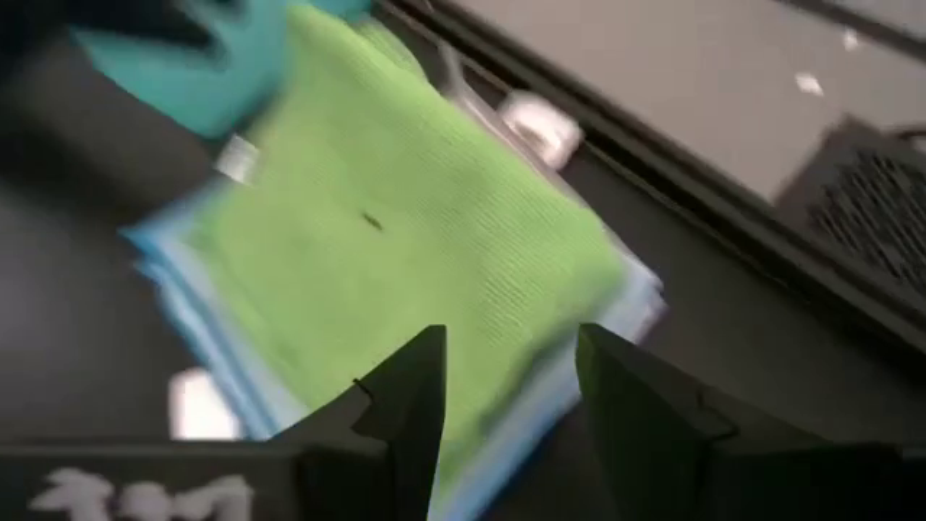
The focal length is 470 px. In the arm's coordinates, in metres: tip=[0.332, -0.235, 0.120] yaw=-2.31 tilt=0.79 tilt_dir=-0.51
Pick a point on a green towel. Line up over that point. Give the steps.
Green towel: at (394, 230)
Spot straight below the gripper: (540, 394)
Error right in the picture ≈ -0.055 m
Error up in the picture ≈ 0.065 m
Picture right, in the arm's axes = (cos(yaw), sin(yaw)) = (cos(-2.31), sin(-2.31)) = (-0.674, -0.739)
Picture up, in the arm's axes = (-sin(yaw), cos(yaw)) = (0.739, -0.674)
Move = error right × picture right + error up × picture up = -0.055 × (-0.674, -0.739) + 0.065 × (0.739, -0.674) = (0.085, -0.003) m
Goal = tip + move = (0.332, -0.235) + (0.085, -0.003) = (0.417, -0.238) m
Length of the move = √(0.085² + (-0.003)²) = 0.085 m
Lined up before moving (within 0.02 m)? 0.085 ≥ 0.02, so no
